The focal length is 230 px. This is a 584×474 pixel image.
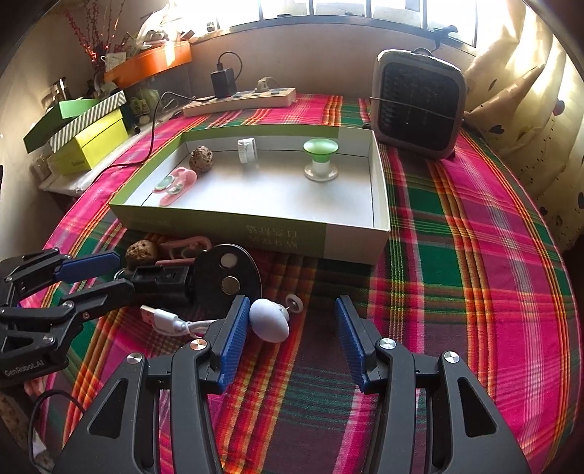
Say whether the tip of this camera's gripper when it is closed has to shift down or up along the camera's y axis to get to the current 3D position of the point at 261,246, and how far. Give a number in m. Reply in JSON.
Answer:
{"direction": "up", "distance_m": 0.035}

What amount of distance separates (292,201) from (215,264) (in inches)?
3.63

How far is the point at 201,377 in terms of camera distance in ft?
0.207

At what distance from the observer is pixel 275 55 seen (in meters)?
0.432

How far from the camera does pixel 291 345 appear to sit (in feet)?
0.386

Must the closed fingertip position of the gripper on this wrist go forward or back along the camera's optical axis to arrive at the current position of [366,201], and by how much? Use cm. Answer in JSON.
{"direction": "forward", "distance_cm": 5.4}

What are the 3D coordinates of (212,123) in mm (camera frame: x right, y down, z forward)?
(-147, -229, 361)

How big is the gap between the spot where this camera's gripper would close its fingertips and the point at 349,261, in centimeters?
4.9

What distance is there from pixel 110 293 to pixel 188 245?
66 millimetres

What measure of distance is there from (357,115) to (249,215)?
32.6cm

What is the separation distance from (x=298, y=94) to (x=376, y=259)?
18.51 inches

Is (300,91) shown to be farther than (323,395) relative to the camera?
Yes

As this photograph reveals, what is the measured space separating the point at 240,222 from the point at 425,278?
0.131 m

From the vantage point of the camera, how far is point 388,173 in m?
0.214

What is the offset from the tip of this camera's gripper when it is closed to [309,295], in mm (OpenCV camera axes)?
(11, -5, 7)

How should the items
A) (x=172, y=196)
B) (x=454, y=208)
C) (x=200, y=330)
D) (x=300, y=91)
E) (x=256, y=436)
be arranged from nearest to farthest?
(x=256, y=436) < (x=200, y=330) < (x=454, y=208) < (x=172, y=196) < (x=300, y=91)

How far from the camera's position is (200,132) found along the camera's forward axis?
243 millimetres

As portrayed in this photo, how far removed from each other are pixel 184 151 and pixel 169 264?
0.195 m

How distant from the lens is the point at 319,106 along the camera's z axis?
37.3 centimetres

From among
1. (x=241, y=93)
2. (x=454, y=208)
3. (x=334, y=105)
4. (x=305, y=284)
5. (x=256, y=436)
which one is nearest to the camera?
(x=256, y=436)

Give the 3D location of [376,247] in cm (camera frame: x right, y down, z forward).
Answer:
(5.2, 0.2, 12.9)

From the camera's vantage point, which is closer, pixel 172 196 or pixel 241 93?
pixel 172 196

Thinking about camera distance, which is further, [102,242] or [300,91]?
[300,91]

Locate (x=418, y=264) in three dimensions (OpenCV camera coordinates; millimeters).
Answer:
(92, 14, 143)

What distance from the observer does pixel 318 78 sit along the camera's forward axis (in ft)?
1.493

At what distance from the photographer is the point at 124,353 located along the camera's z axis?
0.112 meters

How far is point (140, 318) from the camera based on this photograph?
0.425ft
